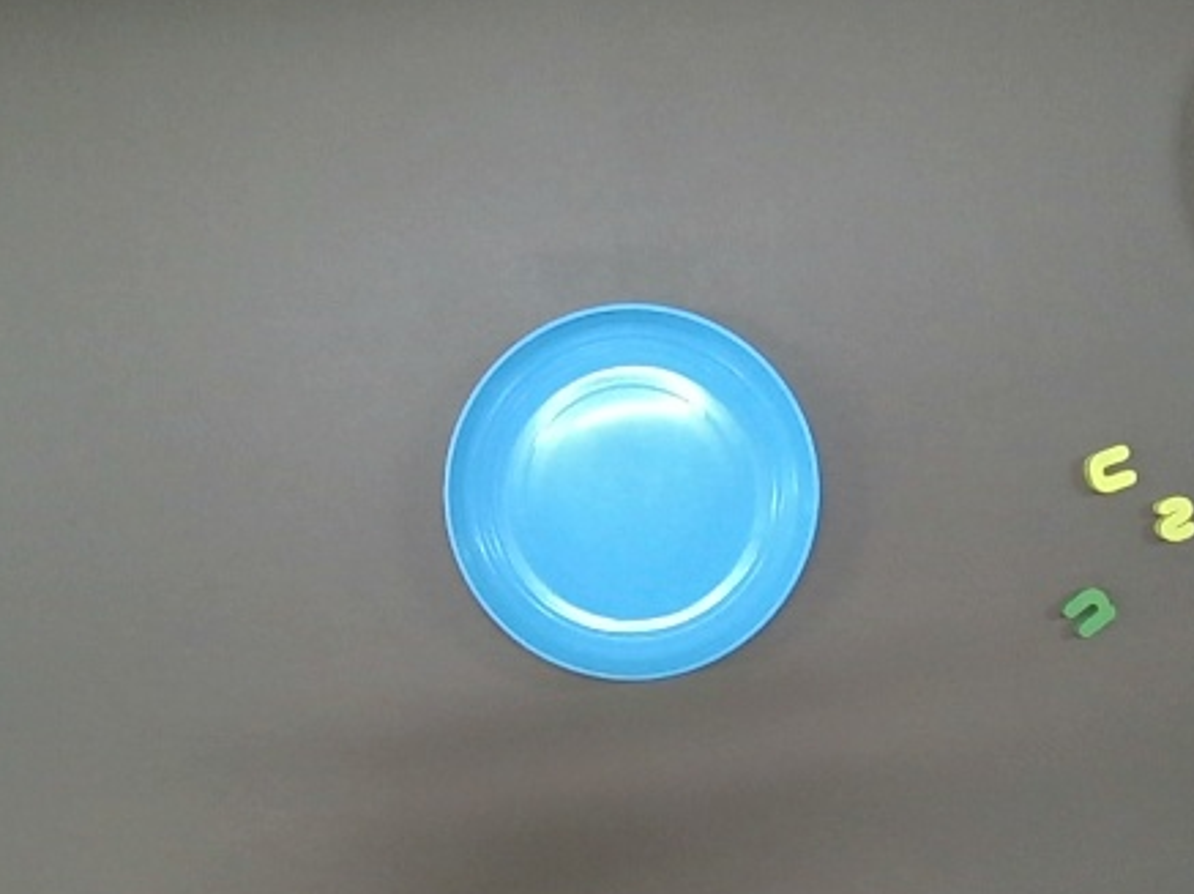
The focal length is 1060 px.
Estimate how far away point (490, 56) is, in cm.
55.5
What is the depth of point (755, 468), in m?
0.572
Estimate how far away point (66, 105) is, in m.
0.556
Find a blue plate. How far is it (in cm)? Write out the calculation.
Position in the image: (635, 466)
Edges: (632, 304), (632, 679)
Span in the image = 679 − 304 = 375 px
True span ≈ 19.8 cm
Depth = focal length × true span ÷ span in the image = 1060 × 19.8 ÷ 375 = 56.0 cm
